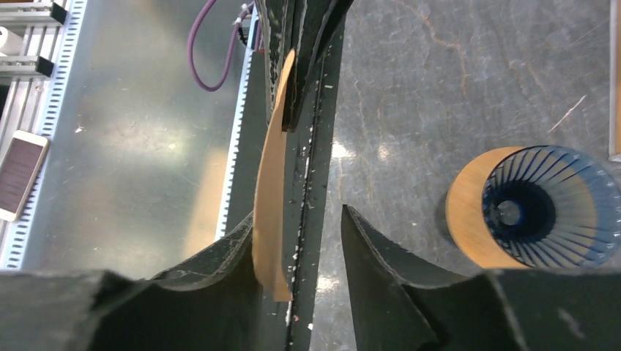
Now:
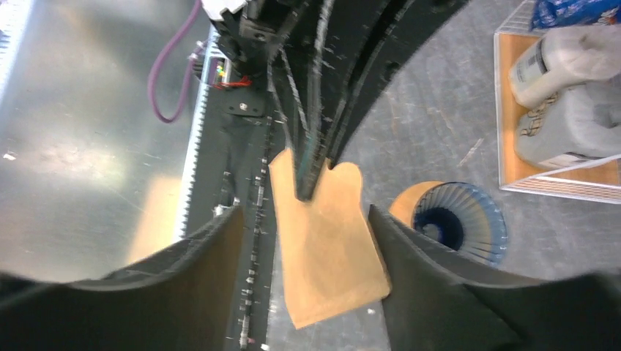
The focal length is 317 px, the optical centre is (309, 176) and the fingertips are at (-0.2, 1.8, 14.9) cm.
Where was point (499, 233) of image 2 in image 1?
[613, 215]
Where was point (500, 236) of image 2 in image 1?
[615, 219]
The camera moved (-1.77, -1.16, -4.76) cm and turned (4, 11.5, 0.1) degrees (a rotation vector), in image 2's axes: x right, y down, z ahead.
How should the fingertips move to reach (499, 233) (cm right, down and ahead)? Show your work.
Match in image 1: (613, 215)
Lens distortion: small
Without the rotation = (613, 215) rotated by (-4, -11.5, -0.1) degrees = (512, 230)
Disparity in x = 512 - 499 = 13 px
Pixels from centre = 512 - 309 = 203 px
Depth = (focal length * move right - pixels from centre * move ahead) / disparity = (317 * (-1.77) - 203 * (-4.76)) / 13 = (-561.09 - (-966.28)) / 13 = 405.19 / 13 = 31.2 cm
Right of the camera ≈ 18.9 cm
Down from the camera ≈ 5.7 cm
Offset = (right, down, depth) - fingertips = (18.9, 5.7, 31.2) - (-0.2, 1.8, 14.9) = (19.1, 3.9, 16.3) cm
Is that point where the fingertips would close? no
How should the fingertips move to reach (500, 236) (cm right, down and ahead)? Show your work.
Match in image 1: (615, 219)
Lens distortion: small
Without the rotation = (615, 219) rotated by (-4, -11.5, -0.1) degrees = (513, 233)
Disparity in x = 513 - 500 = 13 px
Pixels from centre = 513 - 309 = 204 px
Depth = (focal length * move right - pixels from centre * move ahead) / disparity = (317 * (-1.77) - 204 * (-4.76)) / 13 = (-561.09 - (-971.04)) / 13 = 409.95 / 13 = 31.5 cm
Right of the camera ≈ 19.2 cm
Down from the camera ≈ 6.1 cm
Offset = (right, down, depth) - fingertips = (19.2, 6.1, 31.5) - (-0.2, 1.8, 14.9) = (19.4, 4.3, 16.6) cm
Is that point where the fingertips would close? no
